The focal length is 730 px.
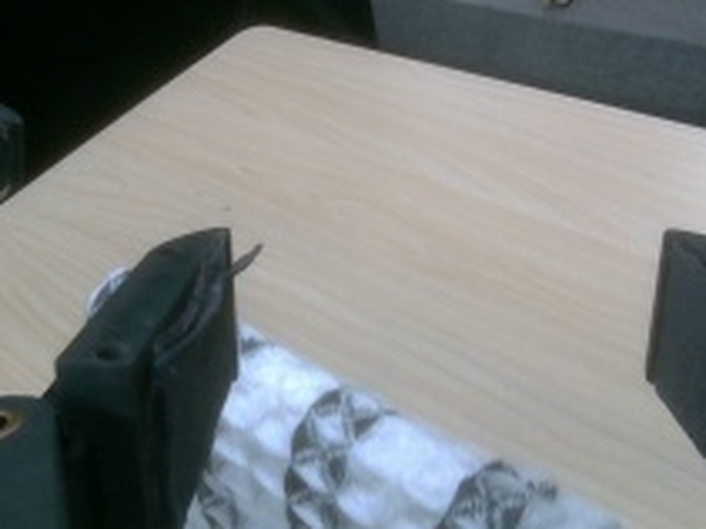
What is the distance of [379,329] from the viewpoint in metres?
0.41

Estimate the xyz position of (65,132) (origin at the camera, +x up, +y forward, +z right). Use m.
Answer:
(0.229, 1.262, -0.496)

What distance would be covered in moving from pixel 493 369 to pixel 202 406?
307 millimetres

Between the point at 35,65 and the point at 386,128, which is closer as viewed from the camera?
the point at 386,128

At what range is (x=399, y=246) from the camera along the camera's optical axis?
44.9 centimetres

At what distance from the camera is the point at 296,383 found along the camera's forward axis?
0.15 m

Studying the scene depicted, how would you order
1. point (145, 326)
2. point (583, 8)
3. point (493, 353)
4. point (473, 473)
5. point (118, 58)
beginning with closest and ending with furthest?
point (145, 326) < point (473, 473) < point (493, 353) < point (118, 58) < point (583, 8)

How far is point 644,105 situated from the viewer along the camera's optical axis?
1.45 metres

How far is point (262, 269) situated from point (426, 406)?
0.490 feet

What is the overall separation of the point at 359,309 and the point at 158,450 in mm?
350

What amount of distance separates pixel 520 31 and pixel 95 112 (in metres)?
0.96

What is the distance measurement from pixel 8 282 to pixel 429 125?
31.6cm

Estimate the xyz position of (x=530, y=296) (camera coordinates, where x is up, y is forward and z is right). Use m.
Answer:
(-0.017, 0.400, 0.098)

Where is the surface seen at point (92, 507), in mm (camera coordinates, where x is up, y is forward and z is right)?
(-23, 71, -25)

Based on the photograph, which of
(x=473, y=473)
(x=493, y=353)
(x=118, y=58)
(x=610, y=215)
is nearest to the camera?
(x=473, y=473)

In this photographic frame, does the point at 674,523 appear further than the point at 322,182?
No

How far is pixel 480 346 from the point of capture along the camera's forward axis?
1.268 ft

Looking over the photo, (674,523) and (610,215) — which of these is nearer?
(674,523)

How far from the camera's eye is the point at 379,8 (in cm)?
187.2

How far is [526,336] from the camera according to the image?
0.38m

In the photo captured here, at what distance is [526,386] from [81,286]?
0.984 ft

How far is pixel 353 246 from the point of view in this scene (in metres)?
0.46

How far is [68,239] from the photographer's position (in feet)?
1.74
